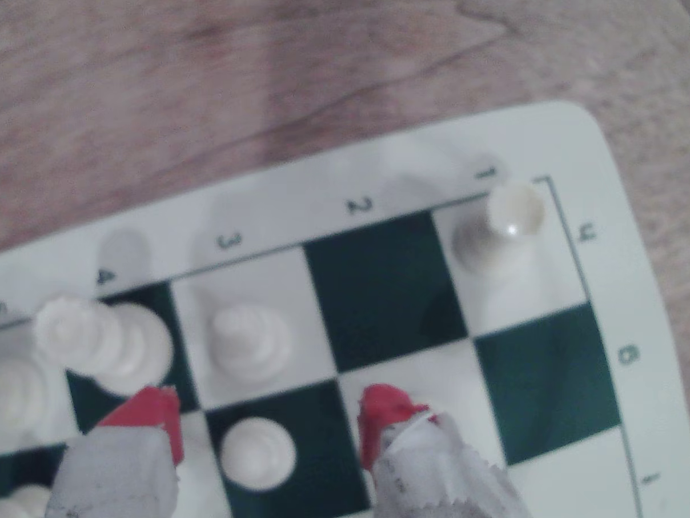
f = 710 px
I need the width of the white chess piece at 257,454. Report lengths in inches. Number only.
0.8
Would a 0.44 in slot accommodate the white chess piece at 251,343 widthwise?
No.
